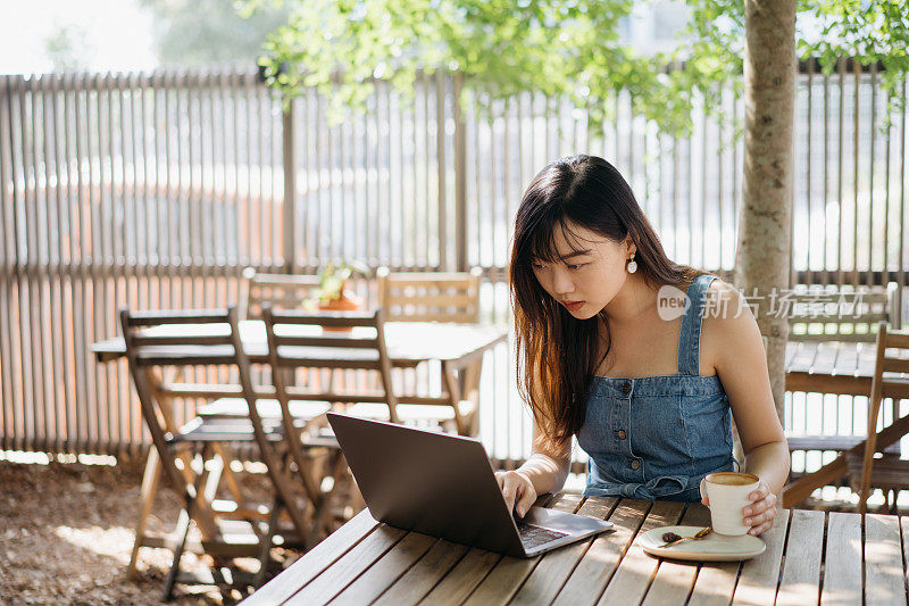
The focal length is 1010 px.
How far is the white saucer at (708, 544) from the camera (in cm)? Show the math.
Endpoints: (636, 541), (765, 547)
True size ≈ 21.1 cm
Size in the image = sqrt((765 - 636)^2 + (547 - 541)^2) = 129 px
Depth = focal length * true size / size in the image = 1010 * 21.1 / 129 = 165.2 cm
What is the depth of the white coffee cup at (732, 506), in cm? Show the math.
Endpoints: (730, 471), (730, 536)
True size ≈ 10.6 cm
Size in the image = 536 - 471 = 65 px
Depth = focal length * true size / size in the image = 1010 * 10.6 / 65 = 164.7 cm
